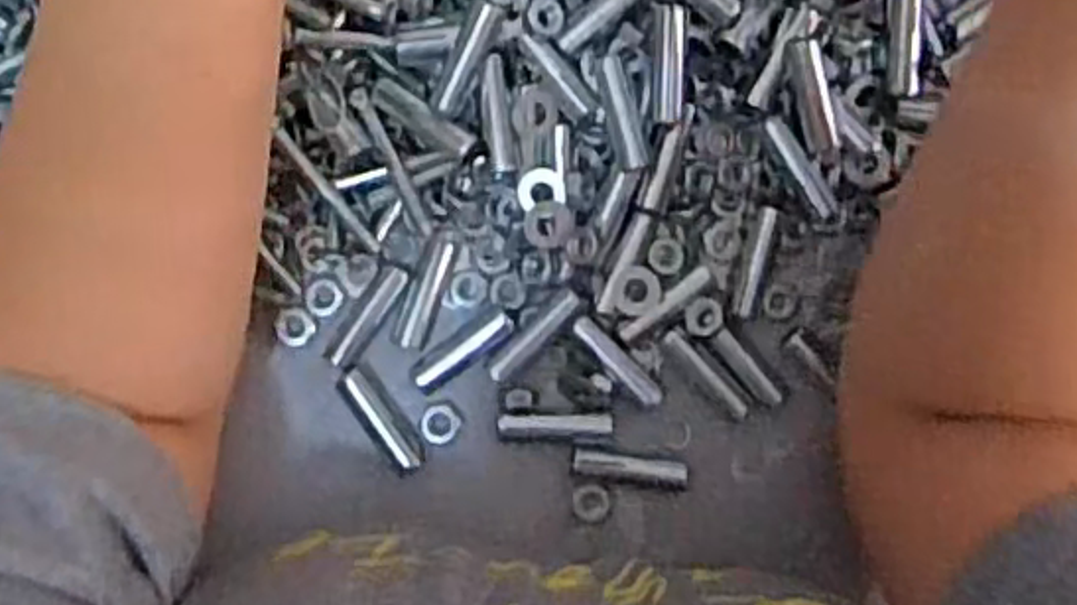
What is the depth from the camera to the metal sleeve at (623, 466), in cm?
39.5
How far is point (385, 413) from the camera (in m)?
0.391
